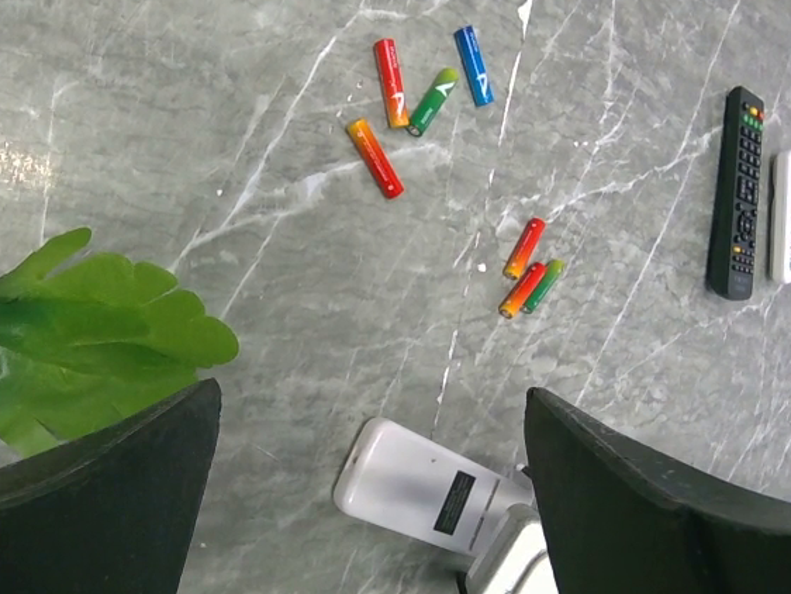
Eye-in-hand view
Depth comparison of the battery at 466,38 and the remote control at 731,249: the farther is the remote control.
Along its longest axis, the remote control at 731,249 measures 18.3 centimetres.
